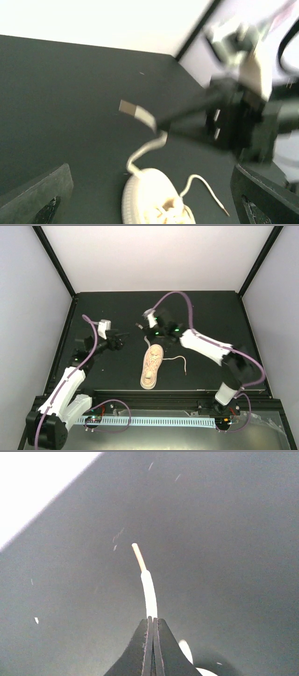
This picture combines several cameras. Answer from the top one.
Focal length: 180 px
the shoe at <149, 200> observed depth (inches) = 11.6
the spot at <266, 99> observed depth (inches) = 6.2
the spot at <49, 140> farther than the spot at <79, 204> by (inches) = 1.9
